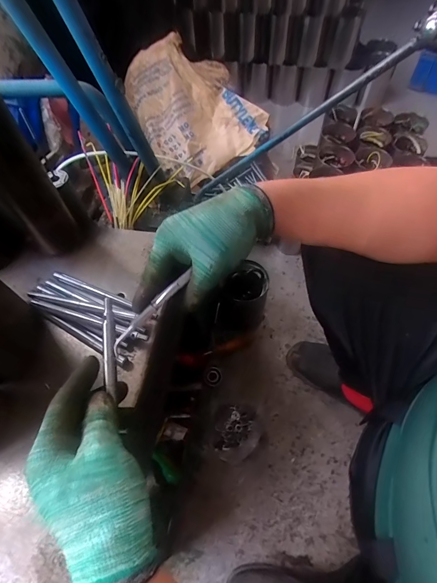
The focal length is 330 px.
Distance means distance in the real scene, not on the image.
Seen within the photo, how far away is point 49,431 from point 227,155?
0.918m

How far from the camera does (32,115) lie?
2.122ft

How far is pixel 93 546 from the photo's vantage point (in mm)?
208

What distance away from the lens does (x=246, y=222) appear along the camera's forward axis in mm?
307

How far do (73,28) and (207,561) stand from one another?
0.900 m

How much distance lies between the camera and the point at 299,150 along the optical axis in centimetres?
107.7

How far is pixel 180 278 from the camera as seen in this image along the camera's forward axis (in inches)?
12.61

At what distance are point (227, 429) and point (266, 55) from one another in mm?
1389

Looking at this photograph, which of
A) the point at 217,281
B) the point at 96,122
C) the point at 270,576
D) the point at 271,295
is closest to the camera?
the point at 217,281

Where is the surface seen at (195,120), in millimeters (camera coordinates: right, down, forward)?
(-68, -505, 969)

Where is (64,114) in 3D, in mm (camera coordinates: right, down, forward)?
(-297, -342, 632)

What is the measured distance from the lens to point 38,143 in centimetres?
67.6

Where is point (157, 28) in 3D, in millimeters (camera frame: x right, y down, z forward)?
(-202, -874, 1092)

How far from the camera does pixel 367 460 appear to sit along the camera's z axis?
16.02 inches

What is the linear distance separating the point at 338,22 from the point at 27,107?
120.6cm

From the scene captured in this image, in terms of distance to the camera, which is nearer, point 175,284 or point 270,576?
point 175,284

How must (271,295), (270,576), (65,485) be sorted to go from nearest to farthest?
(65,485) → (270,576) → (271,295)

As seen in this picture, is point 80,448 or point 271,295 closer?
point 80,448

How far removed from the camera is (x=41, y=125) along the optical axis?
0.657 metres

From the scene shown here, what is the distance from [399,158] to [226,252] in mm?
861

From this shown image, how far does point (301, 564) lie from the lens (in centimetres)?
63.4

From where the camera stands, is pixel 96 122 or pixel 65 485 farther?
pixel 96 122

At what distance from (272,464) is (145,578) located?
0.571 m
